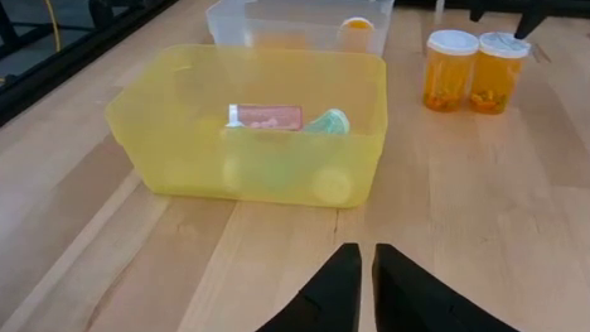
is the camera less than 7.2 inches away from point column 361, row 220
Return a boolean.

false

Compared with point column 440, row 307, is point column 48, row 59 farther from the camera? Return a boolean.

true

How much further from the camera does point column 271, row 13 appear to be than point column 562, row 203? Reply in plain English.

Close to 9.4 inches.

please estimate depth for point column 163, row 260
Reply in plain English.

It's roughly 10.5 inches from the lens.

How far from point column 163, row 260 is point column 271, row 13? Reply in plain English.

Approximately 14.7 inches.

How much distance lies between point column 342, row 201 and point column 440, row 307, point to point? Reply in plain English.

Close to 9.0 inches.

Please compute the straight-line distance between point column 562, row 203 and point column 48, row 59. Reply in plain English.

Around 21.0 inches, point to point.

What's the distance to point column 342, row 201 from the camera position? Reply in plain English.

I'd estimate 11.6 inches.

